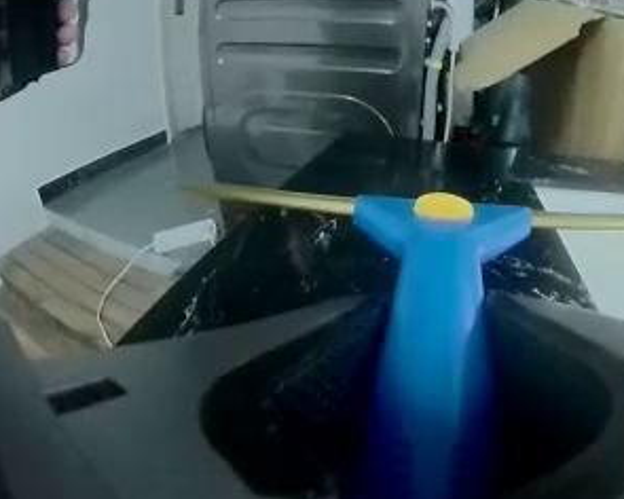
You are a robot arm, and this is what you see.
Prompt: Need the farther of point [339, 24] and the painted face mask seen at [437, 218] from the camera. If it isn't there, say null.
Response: null

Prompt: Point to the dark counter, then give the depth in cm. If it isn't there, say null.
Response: [269, 235], 28.0 cm

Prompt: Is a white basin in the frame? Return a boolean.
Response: false

